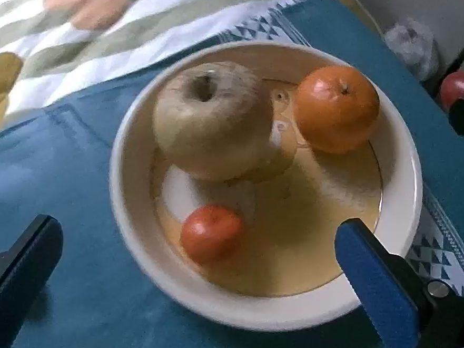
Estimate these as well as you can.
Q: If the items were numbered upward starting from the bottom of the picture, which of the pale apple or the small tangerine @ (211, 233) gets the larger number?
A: the pale apple
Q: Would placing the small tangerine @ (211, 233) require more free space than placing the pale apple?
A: no
